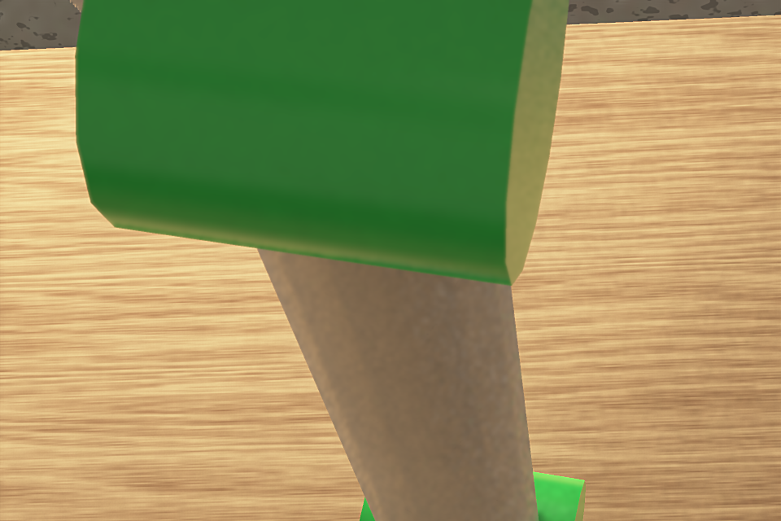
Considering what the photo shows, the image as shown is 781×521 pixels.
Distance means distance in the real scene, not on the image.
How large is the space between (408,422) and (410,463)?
1.17 inches

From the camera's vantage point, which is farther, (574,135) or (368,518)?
(574,135)

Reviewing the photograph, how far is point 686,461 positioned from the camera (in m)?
0.787

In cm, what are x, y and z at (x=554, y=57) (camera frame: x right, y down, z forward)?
(2.7, -3.3, 29.9)

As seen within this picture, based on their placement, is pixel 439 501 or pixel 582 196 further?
pixel 582 196

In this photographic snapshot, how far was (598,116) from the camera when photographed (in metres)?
0.875

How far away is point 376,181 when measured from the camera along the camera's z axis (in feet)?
0.870

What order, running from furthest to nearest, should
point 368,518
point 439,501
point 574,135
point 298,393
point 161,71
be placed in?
point 574,135 → point 298,393 → point 368,518 → point 439,501 → point 161,71

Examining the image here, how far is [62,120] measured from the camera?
2.955 feet

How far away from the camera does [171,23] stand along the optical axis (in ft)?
0.871

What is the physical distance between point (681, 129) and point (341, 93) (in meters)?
0.625

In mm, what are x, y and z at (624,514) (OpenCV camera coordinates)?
(100, 109, 778)

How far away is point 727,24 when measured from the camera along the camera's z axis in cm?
89.4

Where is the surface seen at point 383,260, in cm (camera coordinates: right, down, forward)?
(-0.1, 0.0, 28.5)

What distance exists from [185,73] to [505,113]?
1.86 inches

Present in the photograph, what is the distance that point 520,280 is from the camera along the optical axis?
0.836 meters

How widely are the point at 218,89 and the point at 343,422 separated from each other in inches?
6.04

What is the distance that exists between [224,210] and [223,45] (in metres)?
0.027

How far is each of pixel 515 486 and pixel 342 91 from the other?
0.227m

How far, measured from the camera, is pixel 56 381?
83.1cm

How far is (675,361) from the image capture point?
0.810 meters

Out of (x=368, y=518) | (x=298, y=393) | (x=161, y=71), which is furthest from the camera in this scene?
(x=298, y=393)

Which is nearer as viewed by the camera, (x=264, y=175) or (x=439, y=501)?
(x=264, y=175)
